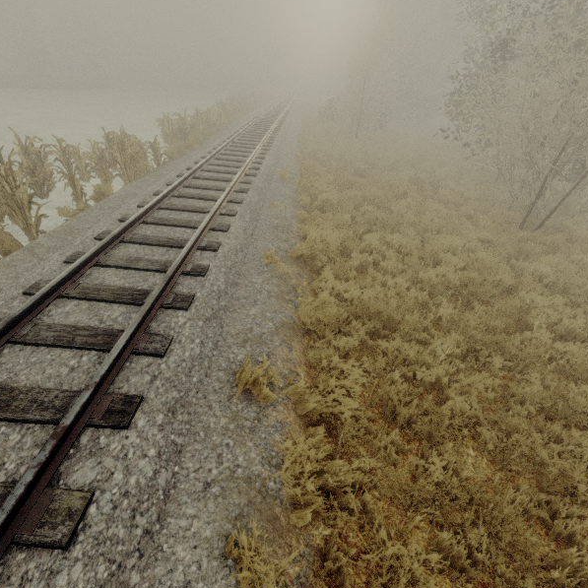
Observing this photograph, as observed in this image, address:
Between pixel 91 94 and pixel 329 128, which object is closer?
pixel 329 128

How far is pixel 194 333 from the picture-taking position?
4386 mm

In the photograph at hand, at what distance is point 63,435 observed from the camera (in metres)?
2.78

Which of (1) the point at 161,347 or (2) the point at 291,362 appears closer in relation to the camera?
(1) the point at 161,347

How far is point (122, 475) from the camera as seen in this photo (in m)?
2.76

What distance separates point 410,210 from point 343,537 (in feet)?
35.3

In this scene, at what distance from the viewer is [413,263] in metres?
7.80

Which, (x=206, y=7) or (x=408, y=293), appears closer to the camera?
(x=408, y=293)

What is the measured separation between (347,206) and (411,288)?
416 cm

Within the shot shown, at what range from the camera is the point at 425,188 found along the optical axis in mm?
13398

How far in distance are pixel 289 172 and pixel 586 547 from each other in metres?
12.6

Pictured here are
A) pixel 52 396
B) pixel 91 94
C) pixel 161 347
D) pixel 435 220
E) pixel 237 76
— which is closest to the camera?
pixel 52 396

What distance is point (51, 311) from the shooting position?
443 cm

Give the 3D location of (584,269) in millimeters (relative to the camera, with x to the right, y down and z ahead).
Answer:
(7294, -612, 8138)

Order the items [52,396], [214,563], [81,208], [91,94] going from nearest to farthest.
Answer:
[214,563] → [52,396] → [81,208] → [91,94]

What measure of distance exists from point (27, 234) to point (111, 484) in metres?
7.38

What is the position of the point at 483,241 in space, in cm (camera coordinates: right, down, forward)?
(558, -154, 950)

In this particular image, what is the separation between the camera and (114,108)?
30.9m

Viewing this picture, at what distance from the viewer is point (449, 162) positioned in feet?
61.6

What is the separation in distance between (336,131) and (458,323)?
2394cm

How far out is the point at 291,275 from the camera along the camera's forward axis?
640cm
